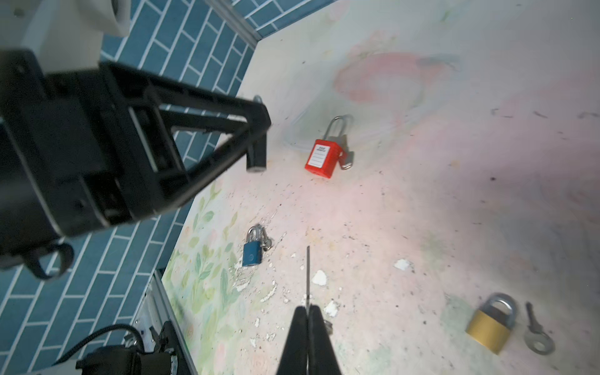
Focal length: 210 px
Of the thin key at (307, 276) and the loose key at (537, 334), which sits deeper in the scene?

thin key

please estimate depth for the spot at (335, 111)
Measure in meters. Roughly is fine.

0.33

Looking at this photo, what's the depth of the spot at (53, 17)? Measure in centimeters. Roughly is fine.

10

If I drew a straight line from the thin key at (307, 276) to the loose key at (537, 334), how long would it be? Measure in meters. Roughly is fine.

0.20

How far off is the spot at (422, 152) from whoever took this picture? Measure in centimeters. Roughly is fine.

23

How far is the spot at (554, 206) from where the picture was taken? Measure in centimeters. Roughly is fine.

16

